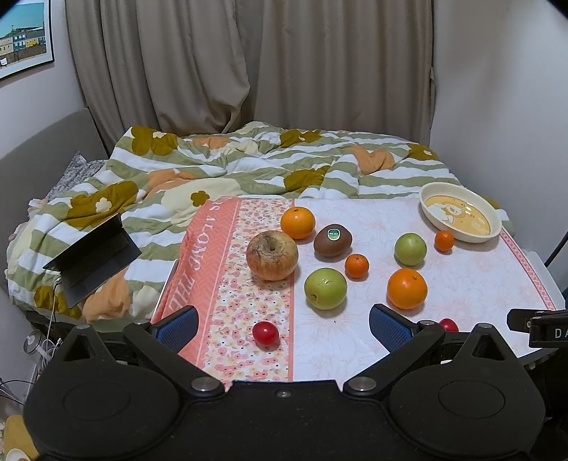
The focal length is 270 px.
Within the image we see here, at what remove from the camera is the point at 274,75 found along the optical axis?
4.343ft

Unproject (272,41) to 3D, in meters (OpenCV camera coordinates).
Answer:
(-0.060, -1.028, 1.181)

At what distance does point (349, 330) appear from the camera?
311 mm

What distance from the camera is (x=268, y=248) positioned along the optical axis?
14.03 inches

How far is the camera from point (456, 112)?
107.2 centimetres

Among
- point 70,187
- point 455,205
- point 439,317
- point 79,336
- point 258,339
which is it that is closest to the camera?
point 79,336

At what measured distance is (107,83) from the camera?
1.18 m

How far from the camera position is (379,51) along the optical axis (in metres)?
1.20

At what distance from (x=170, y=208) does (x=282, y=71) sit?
1040 mm

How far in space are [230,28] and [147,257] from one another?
3.893 ft

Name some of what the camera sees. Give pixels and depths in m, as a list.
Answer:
- blotchy yellow-red apple (272, 255): 0.347 m
- striped floral duvet (231, 169): 1.083 m
- open laptop (95, 256): 0.698 m
- small mandarin (356, 265): 0.366 m
- kiwi (332, 240): 0.393 m
- cherry tomato (265, 334): 0.287 m

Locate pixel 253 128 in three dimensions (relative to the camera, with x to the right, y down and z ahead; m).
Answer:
(-0.163, -0.554, 1.370)

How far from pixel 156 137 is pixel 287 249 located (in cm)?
105.2

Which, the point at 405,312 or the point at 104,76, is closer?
the point at 405,312

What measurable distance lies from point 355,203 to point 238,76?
1109mm

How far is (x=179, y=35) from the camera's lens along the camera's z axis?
3.492 feet

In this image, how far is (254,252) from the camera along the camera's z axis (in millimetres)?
351
